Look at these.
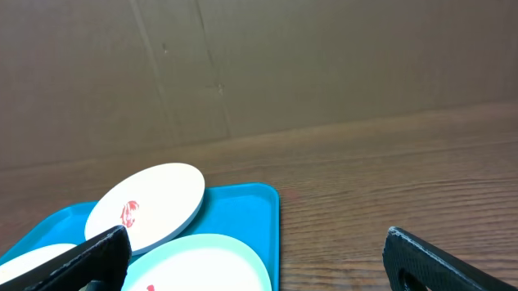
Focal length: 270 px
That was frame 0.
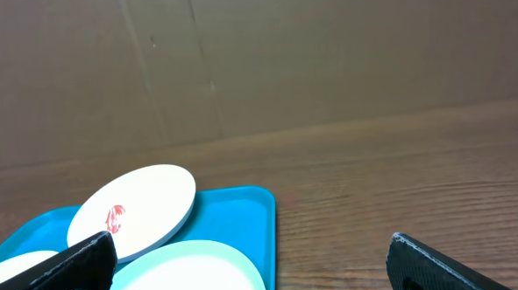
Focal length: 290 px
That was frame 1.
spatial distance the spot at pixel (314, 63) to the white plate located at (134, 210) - 16.3 in.
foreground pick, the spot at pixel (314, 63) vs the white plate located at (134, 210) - The white plate located at (134, 210).
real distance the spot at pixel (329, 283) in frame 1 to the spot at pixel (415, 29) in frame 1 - 18.0 in.
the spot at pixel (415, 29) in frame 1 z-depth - 19.8 in.
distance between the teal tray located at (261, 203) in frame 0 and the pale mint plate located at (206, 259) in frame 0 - 4.6 in.
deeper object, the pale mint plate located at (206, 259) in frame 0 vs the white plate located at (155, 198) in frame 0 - The white plate.
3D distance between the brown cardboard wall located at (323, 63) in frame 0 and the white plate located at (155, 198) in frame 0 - 16.2 in.
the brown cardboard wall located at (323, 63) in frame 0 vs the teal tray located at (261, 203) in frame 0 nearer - The teal tray.
